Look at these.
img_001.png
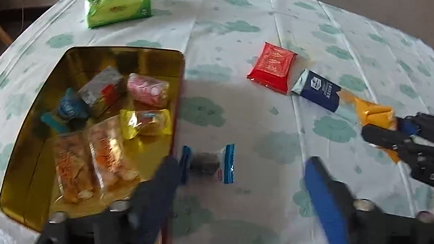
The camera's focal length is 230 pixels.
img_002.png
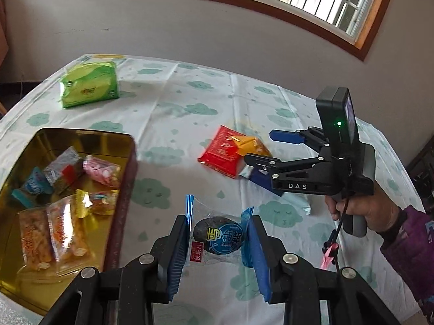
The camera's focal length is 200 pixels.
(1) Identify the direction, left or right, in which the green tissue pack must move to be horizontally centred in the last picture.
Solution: Right.
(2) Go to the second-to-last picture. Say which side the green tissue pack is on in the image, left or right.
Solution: Left.
